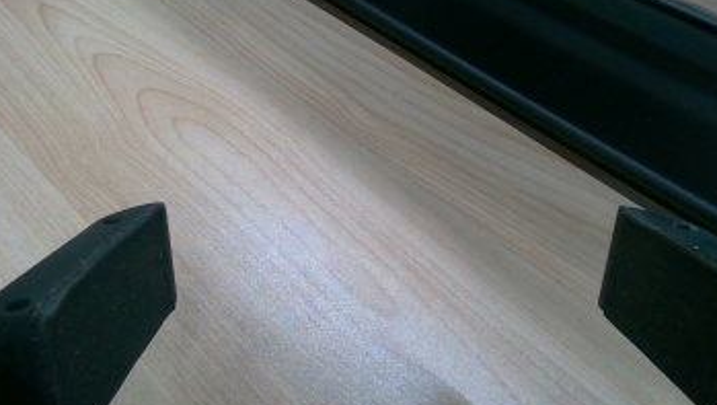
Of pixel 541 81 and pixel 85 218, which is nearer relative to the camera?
pixel 85 218

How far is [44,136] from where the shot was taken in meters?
0.204

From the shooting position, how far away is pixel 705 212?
234 millimetres

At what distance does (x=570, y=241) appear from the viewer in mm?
226

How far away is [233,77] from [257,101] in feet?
0.086

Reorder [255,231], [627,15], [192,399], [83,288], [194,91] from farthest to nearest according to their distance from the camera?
[627,15]
[194,91]
[255,231]
[192,399]
[83,288]

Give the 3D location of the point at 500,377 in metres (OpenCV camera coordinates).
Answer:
(0.054, 0.067, 0.174)

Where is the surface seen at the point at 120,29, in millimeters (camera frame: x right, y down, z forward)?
(-148, -107, 267)

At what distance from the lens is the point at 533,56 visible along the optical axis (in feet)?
1.001

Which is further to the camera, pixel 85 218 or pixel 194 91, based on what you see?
pixel 194 91

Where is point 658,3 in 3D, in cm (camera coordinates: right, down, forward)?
(26.8, -17.9, 39.8)

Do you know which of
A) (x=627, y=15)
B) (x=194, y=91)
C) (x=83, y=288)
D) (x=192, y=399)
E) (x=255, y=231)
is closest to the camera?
(x=83, y=288)

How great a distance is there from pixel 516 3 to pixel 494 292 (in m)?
0.264

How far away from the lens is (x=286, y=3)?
0.324 meters

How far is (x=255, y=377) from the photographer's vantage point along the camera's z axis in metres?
0.156

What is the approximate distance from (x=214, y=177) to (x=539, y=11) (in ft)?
0.958

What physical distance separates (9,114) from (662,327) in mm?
265

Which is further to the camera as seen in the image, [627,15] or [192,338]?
[627,15]

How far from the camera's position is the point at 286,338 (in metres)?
0.168

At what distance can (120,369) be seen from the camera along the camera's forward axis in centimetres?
7.4

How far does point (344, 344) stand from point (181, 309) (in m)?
0.062

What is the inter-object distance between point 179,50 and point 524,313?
0.782 feet

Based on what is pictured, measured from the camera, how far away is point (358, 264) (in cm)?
19.4
